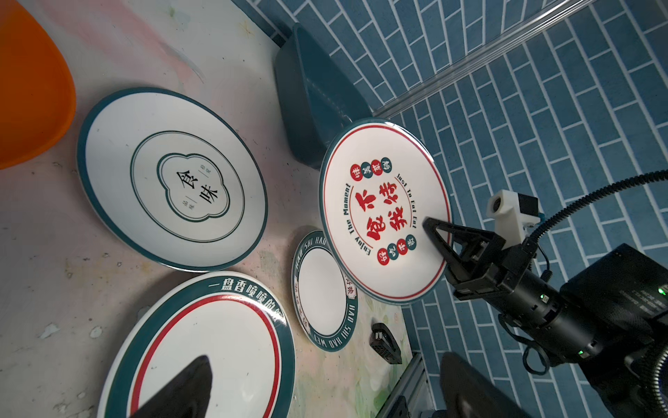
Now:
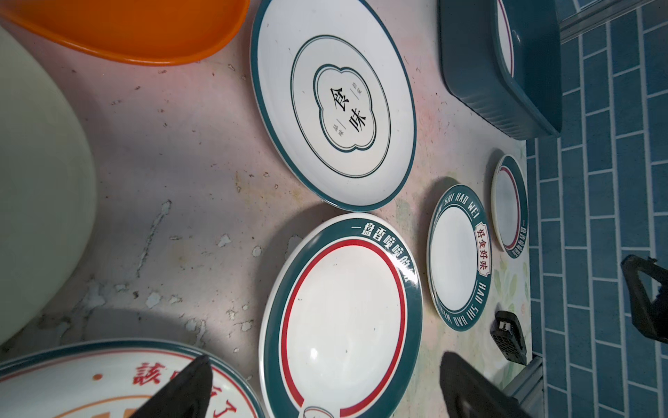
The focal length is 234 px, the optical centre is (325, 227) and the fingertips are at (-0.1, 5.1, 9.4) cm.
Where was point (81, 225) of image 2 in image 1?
out of view
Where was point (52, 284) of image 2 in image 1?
out of view
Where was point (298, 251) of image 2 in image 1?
[143, 322]
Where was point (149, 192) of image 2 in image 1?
out of view
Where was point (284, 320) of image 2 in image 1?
[133, 396]
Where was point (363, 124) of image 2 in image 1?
[215, 196]
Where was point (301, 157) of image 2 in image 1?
[143, 234]
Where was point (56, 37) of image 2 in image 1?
out of view
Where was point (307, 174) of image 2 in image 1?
[151, 248]
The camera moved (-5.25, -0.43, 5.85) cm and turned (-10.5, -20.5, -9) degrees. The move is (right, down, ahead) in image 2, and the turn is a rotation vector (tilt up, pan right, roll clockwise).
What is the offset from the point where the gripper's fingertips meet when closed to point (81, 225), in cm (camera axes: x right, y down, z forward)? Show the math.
In image 1: out of view, so can't triangulate
Depth ≈ 10.5 cm
Right of the camera = (x - centre x) × depth / focal length = (81 - 325) × 10.5 / 234 = -10.9 cm
Down from the camera = (y - centre y) × depth / focal length = (225 - 227) × 10.5 / 234 = -0.1 cm
Offset = (right, down, depth) - fingertips = (-10.9, -0.1, 10.5) - (-0.1, 5.1, 9.4) = (-10.8, -5.2, 1.1) cm
Would closing now pinch that exact spot? no
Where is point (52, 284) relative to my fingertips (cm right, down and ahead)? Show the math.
In image 1: out of view, so can't triangulate
Depth ≈ 9.8 cm
Right of the camera ≈ -11.5 cm
Down from the camera ≈ 2.2 cm
Offset = (right, down, depth) - fingertips = (-11.5, 2.2, 9.8) - (-0.1, 5.1, 9.4) = (-11.4, -2.9, 0.4) cm
Would closing now pinch that exact spot? no
